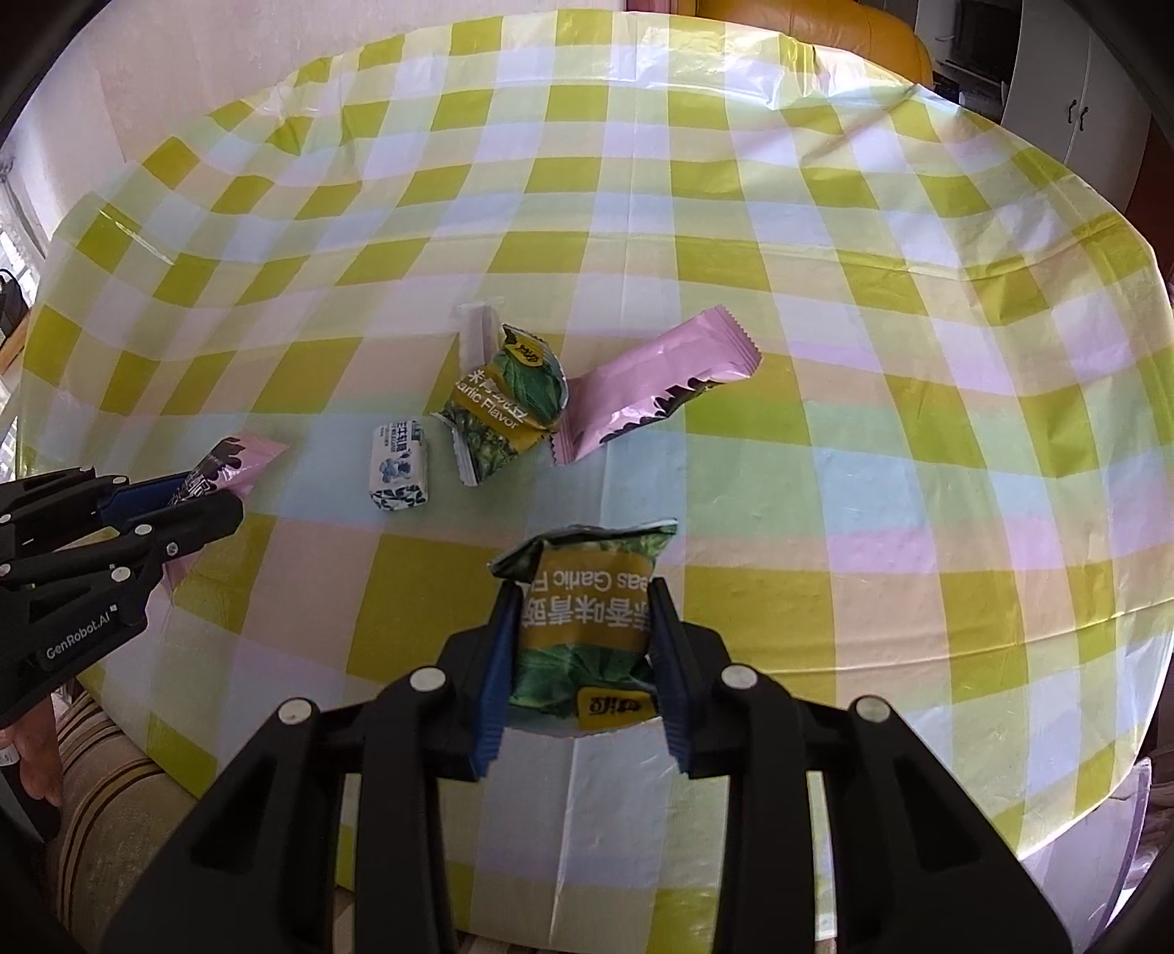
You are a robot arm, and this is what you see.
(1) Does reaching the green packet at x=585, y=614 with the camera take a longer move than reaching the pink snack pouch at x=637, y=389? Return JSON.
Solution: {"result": "no"}
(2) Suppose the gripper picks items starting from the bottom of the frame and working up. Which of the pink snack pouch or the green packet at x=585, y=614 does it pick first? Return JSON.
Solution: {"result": "the green packet"}
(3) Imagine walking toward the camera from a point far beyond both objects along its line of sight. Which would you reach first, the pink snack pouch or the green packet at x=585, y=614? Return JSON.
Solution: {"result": "the pink snack pouch"}
